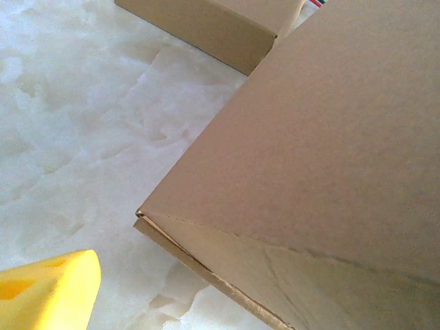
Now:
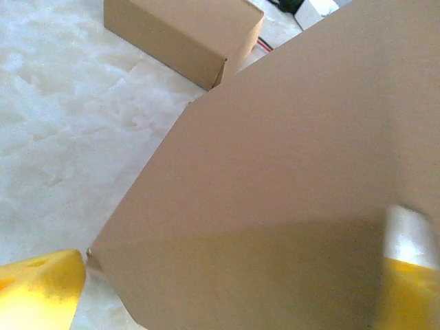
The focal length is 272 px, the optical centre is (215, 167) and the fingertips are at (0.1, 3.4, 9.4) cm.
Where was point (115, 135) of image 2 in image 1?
[142, 155]
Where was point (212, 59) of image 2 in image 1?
[258, 37]
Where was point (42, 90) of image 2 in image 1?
[49, 104]
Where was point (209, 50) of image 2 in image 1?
[253, 25]
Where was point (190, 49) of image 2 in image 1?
[227, 26]
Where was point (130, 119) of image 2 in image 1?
[159, 130]
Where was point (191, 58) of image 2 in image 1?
[229, 36]
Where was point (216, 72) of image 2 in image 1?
[263, 53]
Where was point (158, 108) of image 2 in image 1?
[191, 110]
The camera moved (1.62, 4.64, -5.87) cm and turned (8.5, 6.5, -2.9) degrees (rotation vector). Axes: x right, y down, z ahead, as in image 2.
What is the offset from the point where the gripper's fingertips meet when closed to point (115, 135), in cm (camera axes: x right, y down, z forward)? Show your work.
In image 1: (142, 155)
Lens distortion: small
Corrected for the turn = (142, 155) rotated by (-8.5, -6.5, 2.9) degrees = (107, 191)
Shift in y = 191 − 135 = 56 px
Pixels from centre = 191 − 167 = 24 px
Depth = (focal length × move down − pixels from centre × move ahead) / shift = (272 × 4.64 − 24 × (-5.87)) / 56 = (1262.08 − (-140.88)) / 56 = 1402.96 / 56 = 25.1 cm
Right of the camera = (x − centre x) × depth / focal length = (115 − 215) × 25.1 / 272 = -9.2 cm
Down from the camera = (y − centre y) × depth / focal length = (135 − 167) × 25.1 / 272 = -3.0 cm
From the fingertips = (right, down, depth) − fingertips = (-9.2, -3.0, 25.1) − (0.1, 3.4, 9.4) = (-9.3, -6.4, 15.7) cm
Is that point where the fingertips would close? no
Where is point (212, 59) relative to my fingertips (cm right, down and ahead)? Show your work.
In image 1: (258, 37)
Lens distortion: small
Corrected for the turn = (258, 37) rotated by (-8.5, -6.5, 2.9) degrees = (230, 86)
Shift in y = 86 − 59 = 27 px
Pixels from centre = 86 − 167 = -81 px
Depth = (focal length × move down − pixels from centre × move ahead) / shift = (272 × 4.64 − (-81) × (-5.87)) / 27 = (1262.08 − 475.47) / 27 = 786.61 / 27 = 29.1 cm
Right of the camera = (x − centre x) × depth / focal length = (212 − 215) × 29.1 / 272 = -0.3 cm
Down from the camera = (y − centre y) × depth / focal length = (59 − 167) × 29.1 / 272 = -11.6 cm
From the fingertips = (right, down, depth) − fingertips = (-0.3, -11.6, 29.1) − (0.1, 3.4, 9.4) = (-0.4, -15.0, 19.7) cm
Is that point where the fingertips would close? no
